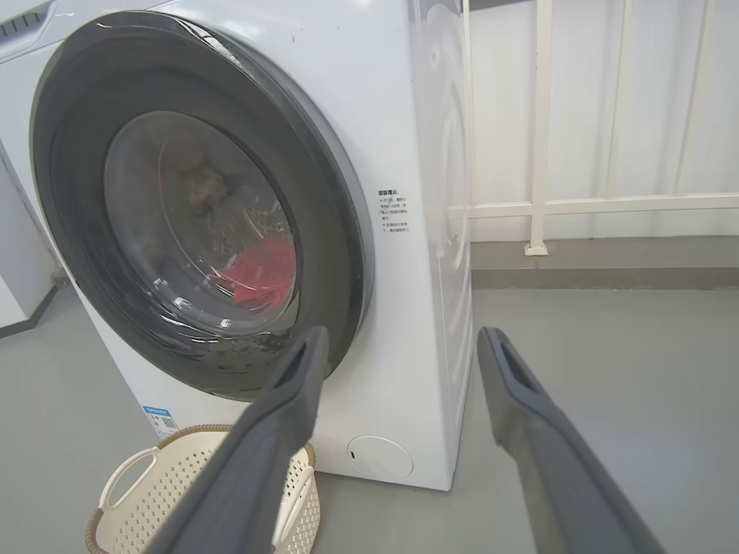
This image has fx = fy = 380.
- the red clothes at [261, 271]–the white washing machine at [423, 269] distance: 11.0 in
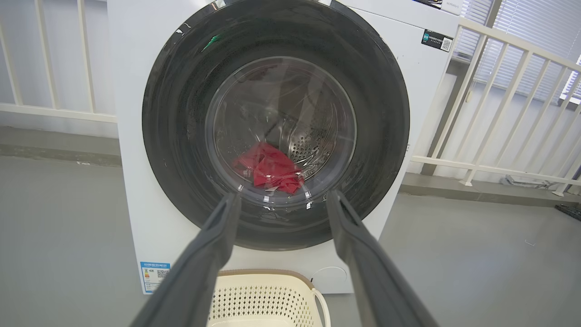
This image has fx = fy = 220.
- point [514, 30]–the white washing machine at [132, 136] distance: 69.4 in
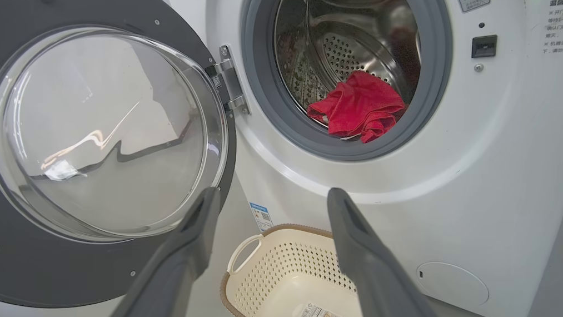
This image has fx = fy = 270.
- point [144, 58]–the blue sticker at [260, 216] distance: 17.5 in
